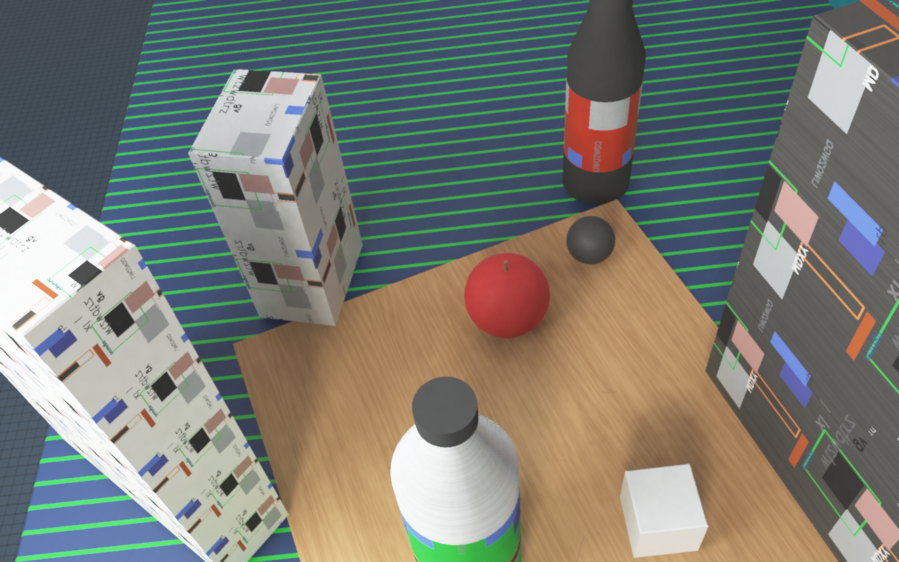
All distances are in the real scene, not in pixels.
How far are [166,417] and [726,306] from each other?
14.07 inches

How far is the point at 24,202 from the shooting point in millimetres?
373

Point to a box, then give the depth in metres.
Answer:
[281, 193], 0.555 metres

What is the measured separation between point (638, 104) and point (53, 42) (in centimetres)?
225.8

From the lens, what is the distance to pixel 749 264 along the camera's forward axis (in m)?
0.509

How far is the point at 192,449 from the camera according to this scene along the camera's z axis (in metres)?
0.451

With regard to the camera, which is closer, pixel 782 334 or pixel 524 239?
pixel 782 334

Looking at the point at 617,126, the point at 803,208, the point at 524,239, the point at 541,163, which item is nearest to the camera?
the point at 803,208

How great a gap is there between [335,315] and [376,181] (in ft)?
0.533

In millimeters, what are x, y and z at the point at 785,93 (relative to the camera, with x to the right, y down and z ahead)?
(326, -181, 807)

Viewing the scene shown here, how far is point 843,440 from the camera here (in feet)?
1.561

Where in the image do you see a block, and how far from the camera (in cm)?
[662,511], 51.4 cm

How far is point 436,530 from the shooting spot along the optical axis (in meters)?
0.414

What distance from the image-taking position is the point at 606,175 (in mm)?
708

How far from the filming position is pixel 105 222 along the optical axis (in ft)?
2.526

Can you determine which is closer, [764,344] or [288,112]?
[764,344]

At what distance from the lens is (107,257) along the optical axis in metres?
0.348

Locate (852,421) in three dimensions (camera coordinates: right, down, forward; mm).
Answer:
(223, 77, 461)

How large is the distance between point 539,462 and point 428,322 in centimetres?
14.9
